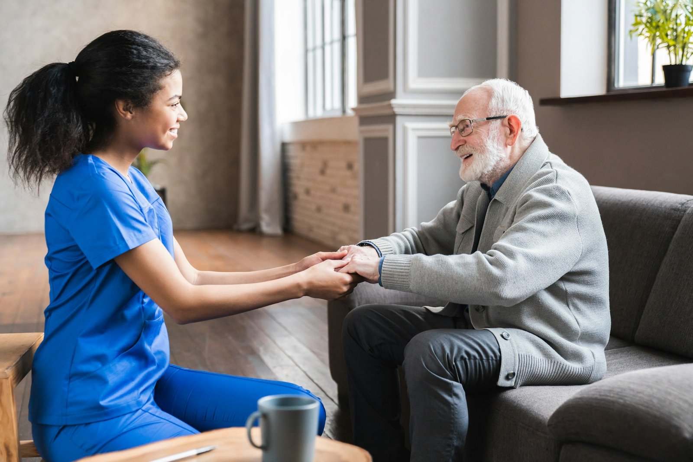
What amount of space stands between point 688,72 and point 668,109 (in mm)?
146

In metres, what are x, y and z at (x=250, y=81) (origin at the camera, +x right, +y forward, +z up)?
(-1.06, 7.59, 1.64)

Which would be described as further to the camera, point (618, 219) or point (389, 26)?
point (389, 26)

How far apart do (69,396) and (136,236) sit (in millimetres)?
322

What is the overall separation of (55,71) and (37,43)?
686 cm

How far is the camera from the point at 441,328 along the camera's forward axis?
1813 millimetres

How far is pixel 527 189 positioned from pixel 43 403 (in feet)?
3.92

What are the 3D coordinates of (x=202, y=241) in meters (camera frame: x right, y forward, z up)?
(-1.48, 7.05, -0.11)

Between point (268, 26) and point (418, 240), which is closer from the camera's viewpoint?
point (418, 240)

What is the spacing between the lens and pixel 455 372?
1.58 m

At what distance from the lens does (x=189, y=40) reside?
786cm

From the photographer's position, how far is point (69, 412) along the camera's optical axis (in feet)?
4.21

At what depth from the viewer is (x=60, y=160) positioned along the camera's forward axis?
136 cm

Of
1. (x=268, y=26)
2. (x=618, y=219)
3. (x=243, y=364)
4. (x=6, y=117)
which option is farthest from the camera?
(x=268, y=26)

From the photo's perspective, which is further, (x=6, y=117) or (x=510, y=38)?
(x=510, y=38)

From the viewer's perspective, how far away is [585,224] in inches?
65.4

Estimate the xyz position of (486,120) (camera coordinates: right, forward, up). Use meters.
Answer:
(0.38, 1.87, 0.30)

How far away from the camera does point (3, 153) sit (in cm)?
749

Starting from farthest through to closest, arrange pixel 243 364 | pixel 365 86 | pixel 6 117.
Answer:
pixel 365 86 → pixel 243 364 → pixel 6 117

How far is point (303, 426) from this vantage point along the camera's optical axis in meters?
0.89

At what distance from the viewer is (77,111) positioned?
140 cm

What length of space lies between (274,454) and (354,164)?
5076mm

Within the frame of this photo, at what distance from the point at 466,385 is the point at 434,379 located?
9 centimetres
